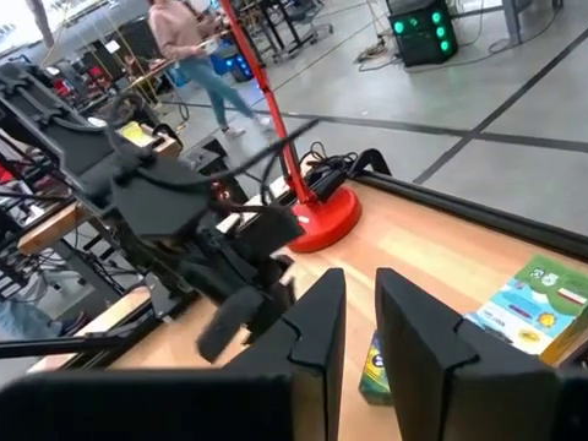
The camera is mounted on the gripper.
Give me the range from the camera to point (88, 354).

70.4 cm

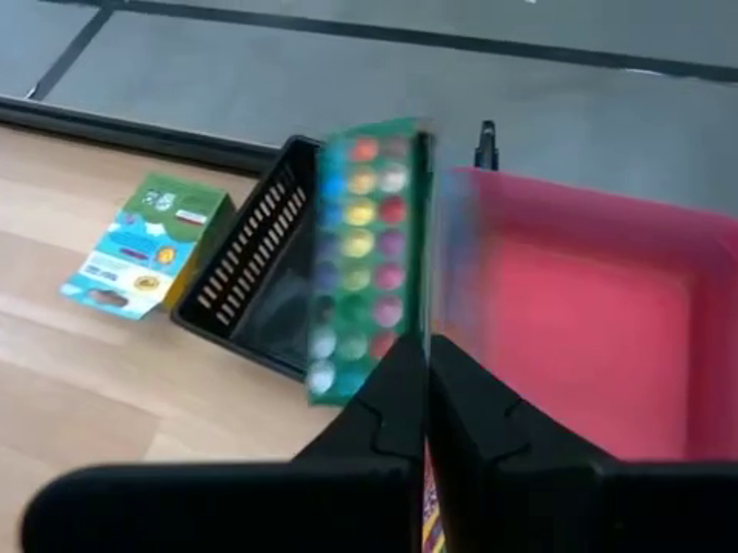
Give me the range from the camera to point (177, 96).

170.1 cm

